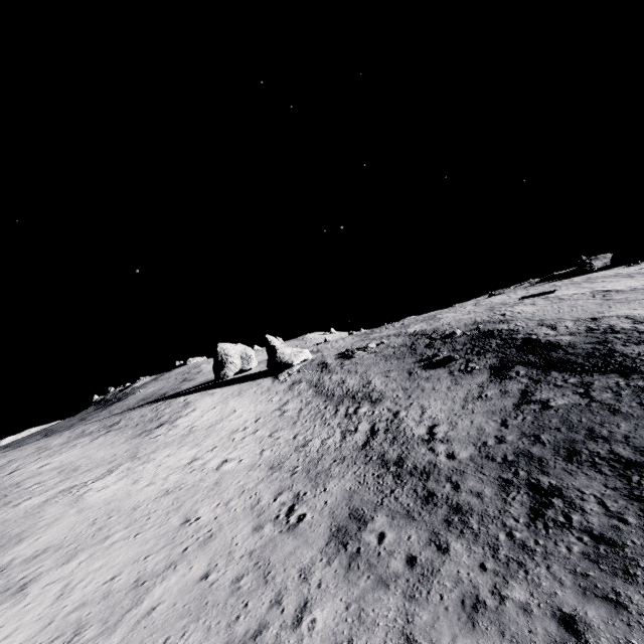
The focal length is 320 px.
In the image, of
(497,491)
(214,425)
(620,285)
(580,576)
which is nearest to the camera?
(580,576)

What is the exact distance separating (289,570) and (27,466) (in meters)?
32.4

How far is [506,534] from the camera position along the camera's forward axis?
9.59 metres

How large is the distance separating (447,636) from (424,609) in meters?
0.94

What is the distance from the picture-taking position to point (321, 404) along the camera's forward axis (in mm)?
32625

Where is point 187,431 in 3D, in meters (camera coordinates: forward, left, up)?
(32.41, 13.52, -10.99)

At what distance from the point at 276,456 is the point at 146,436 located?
57.1ft

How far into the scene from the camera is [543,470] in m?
12.4

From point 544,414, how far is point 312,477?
43.0 ft

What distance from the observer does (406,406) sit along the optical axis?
26188mm

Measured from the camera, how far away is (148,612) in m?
10.4

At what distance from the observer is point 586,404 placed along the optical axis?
1638 cm

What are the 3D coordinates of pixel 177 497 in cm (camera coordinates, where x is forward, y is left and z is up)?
(1958, 878, -1068)

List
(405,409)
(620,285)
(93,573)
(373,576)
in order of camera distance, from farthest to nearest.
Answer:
1. (620,285)
2. (405,409)
3. (93,573)
4. (373,576)

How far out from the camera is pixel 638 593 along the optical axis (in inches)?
260

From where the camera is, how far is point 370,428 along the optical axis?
79.5ft

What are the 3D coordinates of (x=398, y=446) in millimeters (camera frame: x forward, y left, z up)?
(19750, -4721, -7622)

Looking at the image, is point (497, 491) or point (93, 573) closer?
point (497, 491)

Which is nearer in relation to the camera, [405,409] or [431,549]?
[431,549]

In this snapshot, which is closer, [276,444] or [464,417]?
[464,417]

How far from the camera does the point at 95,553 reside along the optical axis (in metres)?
14.8

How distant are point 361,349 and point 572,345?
83.1 feet

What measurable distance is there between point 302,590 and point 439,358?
90.9 ft
